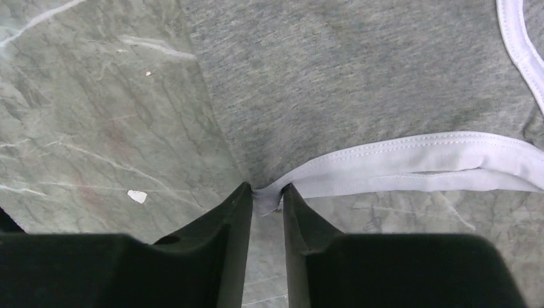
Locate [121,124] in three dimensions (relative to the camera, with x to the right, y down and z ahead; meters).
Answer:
(-0.073, -0.013, 0.130)

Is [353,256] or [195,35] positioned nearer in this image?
[353,256]

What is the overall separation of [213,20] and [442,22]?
0.302 ft

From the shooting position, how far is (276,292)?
0.20 m

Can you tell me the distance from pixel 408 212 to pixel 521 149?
66mm

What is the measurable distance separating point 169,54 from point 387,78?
95 mm

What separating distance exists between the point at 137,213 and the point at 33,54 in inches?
3.52

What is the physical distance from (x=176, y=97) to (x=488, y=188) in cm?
17.9

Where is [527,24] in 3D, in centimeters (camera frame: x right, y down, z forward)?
(10.3, -5.3, 11.3)

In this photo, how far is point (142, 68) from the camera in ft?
0.39

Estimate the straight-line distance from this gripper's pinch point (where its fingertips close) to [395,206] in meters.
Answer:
0.08

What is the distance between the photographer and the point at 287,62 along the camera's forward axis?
118 mm

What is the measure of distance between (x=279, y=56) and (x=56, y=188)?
13.4 centimetres

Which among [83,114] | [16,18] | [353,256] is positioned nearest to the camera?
[353,256]

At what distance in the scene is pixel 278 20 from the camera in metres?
0.11

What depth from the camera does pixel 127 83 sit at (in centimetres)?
12.0

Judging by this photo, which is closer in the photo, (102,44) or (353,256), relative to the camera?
(353,256)

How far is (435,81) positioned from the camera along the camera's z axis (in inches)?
4.93

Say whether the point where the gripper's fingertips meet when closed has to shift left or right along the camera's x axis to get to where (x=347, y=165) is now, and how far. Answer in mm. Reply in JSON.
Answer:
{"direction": "right", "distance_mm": 43}

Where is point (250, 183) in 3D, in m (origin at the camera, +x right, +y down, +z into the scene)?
(-0.014, 0.017, 0.151)

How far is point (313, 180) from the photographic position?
151 mm

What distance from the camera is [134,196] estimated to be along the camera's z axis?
15.1cm

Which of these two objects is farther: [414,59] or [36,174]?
[36,174]

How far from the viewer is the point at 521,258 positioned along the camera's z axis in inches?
7.89

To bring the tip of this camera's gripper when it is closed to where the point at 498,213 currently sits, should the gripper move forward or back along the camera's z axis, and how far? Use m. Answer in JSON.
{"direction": "forward", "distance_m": 0.026}

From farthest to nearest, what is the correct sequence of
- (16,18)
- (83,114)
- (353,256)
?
(83,114), (16,18), (353,256)

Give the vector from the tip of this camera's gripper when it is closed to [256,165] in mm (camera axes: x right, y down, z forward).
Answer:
(-5, -12, -5)
